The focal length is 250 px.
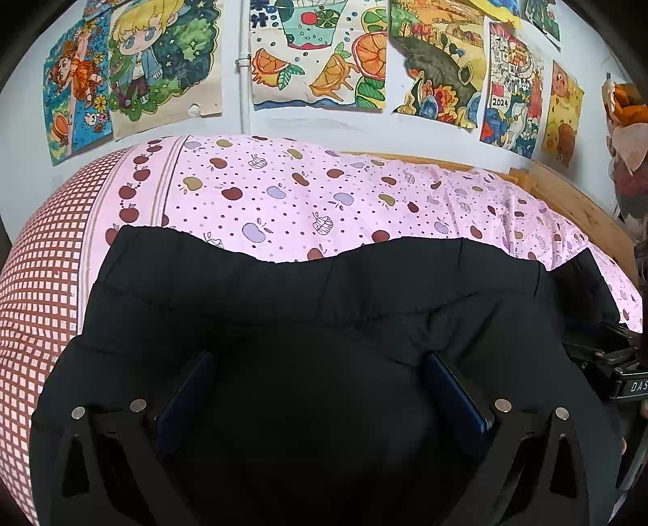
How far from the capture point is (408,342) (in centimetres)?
11.9

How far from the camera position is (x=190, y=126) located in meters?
0.367

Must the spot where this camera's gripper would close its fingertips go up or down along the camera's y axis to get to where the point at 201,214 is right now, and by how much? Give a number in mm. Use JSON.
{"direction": "up", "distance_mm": 89}

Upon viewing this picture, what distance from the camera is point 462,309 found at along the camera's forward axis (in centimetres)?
12.6

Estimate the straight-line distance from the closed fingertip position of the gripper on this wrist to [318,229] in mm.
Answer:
111

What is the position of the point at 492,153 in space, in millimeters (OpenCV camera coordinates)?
(461, -342, 486)

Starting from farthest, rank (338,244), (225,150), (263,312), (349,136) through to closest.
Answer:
(349,136), (225,150), (338,244), (263,312)

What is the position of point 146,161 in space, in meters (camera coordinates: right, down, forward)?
(-0.177, -0.122, 0.189)

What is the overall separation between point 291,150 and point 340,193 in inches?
3.68

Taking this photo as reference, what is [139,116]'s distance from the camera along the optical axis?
1.029ft

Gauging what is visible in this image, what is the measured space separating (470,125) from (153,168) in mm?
635

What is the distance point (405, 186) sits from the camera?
0.283m

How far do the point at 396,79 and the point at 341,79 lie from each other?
11.7 centimetres

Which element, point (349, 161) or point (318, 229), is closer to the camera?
point (318, 229)

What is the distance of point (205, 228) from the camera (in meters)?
0.178

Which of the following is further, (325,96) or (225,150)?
(325,96)

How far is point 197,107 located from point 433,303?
0.499 m

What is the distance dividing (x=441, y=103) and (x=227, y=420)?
62.8 centimetres

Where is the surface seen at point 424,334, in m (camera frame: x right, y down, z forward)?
(0.054, 0.028, 0.121)

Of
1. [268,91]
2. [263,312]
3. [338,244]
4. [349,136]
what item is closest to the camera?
[263,312]

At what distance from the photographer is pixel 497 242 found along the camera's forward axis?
0.242 meters

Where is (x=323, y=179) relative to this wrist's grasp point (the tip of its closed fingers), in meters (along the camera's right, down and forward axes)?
(0.004, -0.143, 0.122)

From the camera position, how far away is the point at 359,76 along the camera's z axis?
13.98 inches

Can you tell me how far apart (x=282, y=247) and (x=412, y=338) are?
0.384 ft

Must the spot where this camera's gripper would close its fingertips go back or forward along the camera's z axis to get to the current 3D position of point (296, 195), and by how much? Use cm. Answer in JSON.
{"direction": "forward", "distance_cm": 9.6}

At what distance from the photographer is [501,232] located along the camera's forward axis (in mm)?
249

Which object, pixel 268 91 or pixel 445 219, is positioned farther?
pixel 268 91
